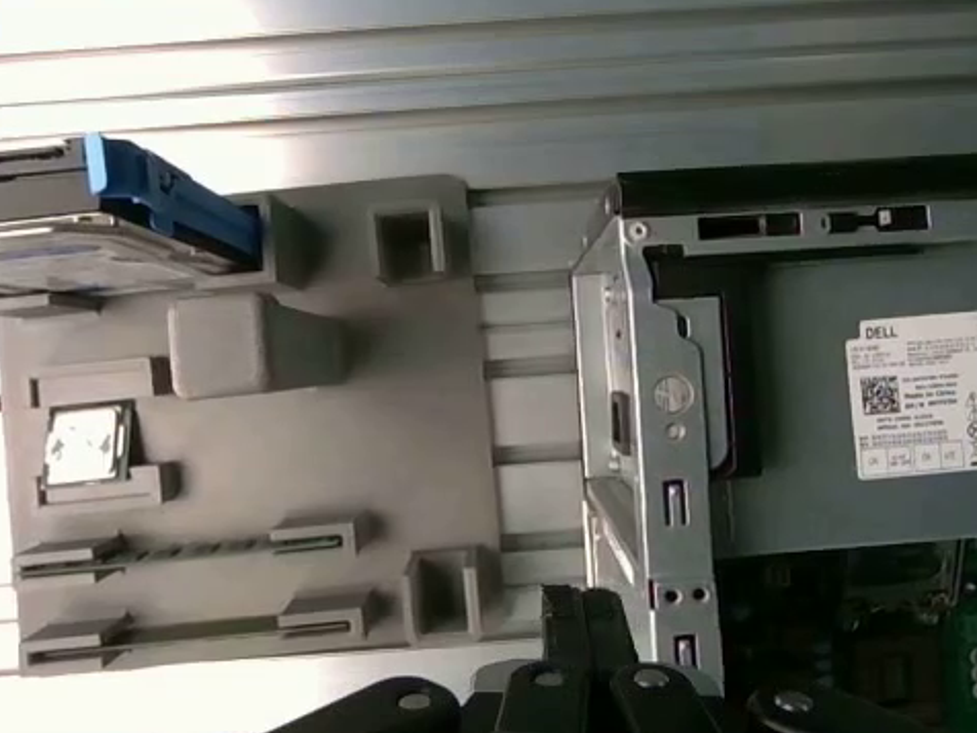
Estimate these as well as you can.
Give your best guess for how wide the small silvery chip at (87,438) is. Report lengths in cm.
Around 3.5 cm
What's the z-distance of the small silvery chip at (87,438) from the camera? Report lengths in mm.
Around 355 mm
